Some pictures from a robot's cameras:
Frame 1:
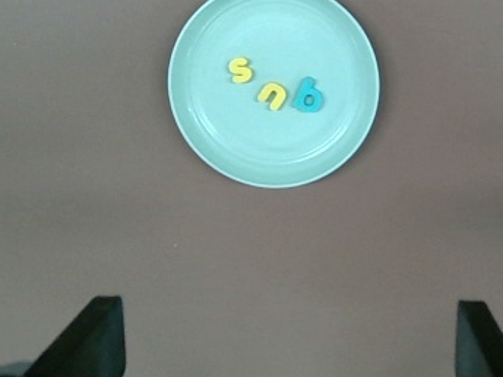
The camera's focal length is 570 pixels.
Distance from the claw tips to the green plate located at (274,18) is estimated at 406mm.
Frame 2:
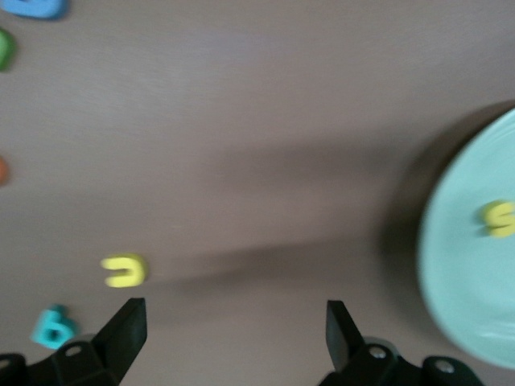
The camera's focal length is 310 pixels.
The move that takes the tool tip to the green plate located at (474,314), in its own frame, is 173mm to the right, 38mm down and 63mm forward.
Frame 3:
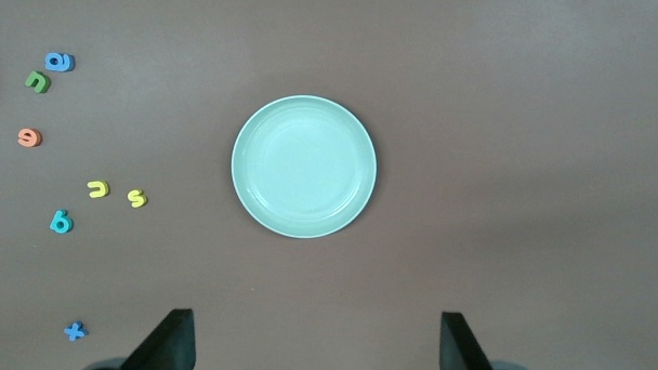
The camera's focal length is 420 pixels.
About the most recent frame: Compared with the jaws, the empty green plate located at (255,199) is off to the left.
